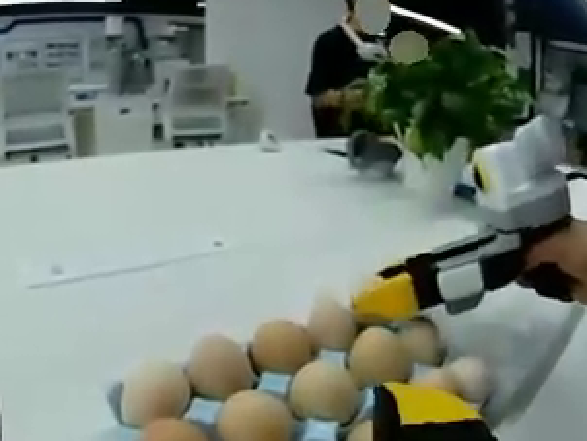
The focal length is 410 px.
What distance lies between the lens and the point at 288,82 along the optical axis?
3.166m

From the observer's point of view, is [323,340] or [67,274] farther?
[67,274]

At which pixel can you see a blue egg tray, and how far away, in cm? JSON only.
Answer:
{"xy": [205, 414], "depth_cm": 20.9}

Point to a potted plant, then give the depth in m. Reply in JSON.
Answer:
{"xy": [440, 90], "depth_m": 0.696}

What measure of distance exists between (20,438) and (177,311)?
0.623ft

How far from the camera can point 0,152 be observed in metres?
1.918

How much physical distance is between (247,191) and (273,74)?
2555mm

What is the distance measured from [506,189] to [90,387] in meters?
0.328

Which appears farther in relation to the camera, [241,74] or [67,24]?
[67,24]

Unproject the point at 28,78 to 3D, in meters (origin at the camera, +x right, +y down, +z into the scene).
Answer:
(-1.468, -0.823, 1.894)

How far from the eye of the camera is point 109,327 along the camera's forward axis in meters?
0.324

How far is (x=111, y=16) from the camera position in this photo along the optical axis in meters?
5.195

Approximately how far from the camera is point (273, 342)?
0.263 m

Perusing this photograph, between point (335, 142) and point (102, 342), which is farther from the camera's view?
point (335, 142)

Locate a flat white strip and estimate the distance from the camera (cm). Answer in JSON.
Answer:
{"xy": [125, 259], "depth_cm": 44.5}

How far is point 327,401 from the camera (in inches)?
8.58

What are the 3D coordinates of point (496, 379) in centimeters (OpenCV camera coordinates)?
(18.2, 13.2, 30.4)

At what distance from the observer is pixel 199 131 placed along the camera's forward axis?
108.49 inches

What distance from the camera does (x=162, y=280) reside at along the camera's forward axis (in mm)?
414

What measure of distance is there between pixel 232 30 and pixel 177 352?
351.0 cm

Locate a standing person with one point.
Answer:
[346,61]
